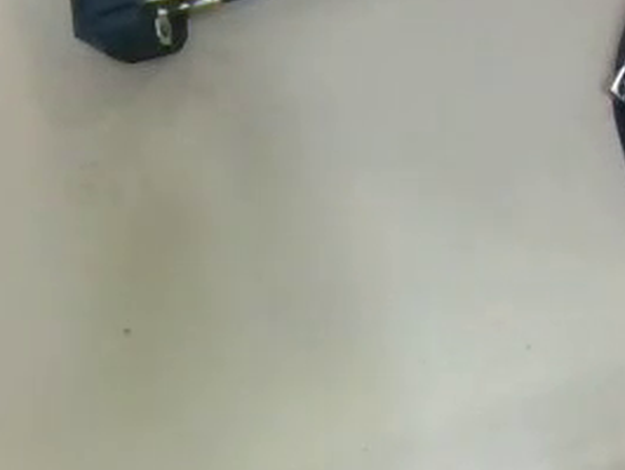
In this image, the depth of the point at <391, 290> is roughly 318 millimeters.
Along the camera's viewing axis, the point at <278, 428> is 312 millimeters out.
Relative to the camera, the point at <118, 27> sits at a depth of 295 millimeters.
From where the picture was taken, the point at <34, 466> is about 306 millimeters away.
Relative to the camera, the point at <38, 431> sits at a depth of 307 millimeters.
